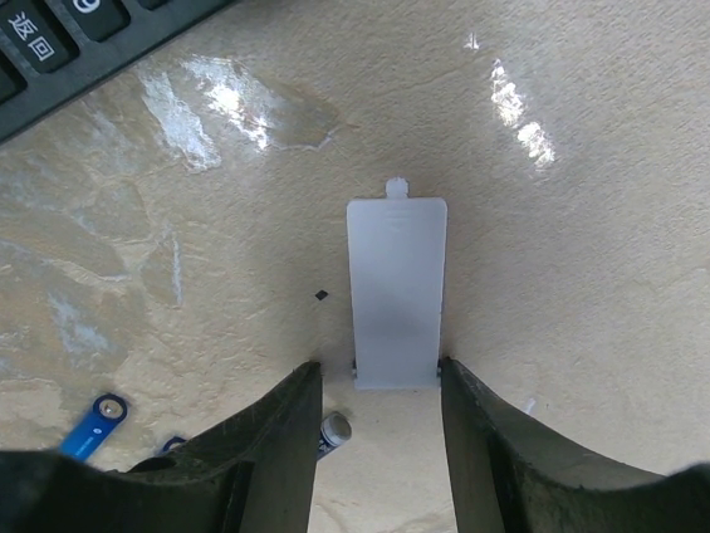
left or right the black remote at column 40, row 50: left
